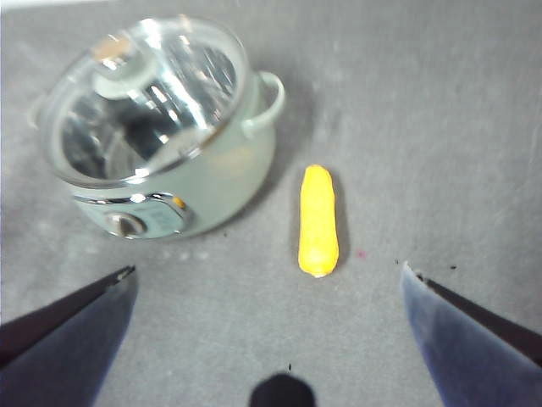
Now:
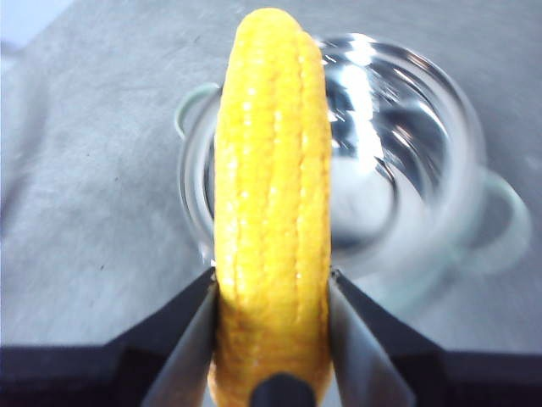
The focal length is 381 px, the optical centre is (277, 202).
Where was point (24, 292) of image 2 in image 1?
out of view
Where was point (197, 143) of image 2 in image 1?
[48, 126]
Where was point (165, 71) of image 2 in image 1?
[21, 119]
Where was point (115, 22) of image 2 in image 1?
out of view
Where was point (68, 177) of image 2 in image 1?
out of view
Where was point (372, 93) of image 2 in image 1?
[173, 58]
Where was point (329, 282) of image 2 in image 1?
moved
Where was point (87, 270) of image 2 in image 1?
out of view
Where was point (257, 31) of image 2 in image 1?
out of view
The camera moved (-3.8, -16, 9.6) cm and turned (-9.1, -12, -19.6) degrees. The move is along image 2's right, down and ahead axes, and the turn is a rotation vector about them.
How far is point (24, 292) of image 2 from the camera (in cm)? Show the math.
Match in image 1: out of view, so can't triangulate
Estimated depth ≈ 46.6 cm
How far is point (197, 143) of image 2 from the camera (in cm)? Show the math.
Match in image 1: (48, 126)
Lens distortion: small
Without the rotation = (48, 126) rotated by (9.1, 12, 19.6) degrees = (181, 13)
Parallax in y = 13 - 143 = -130 px
Pixels from centre = 13 - 202 = -189 px
Depth = (focal length * move down - pixels from centre * move ahead) / parallax = (381 * (-16) - (-189) * 9.6) / (-130) = (-6096 - (-1814.4)) / (-130) = -4281.6 / (-130) = 32.9 cm
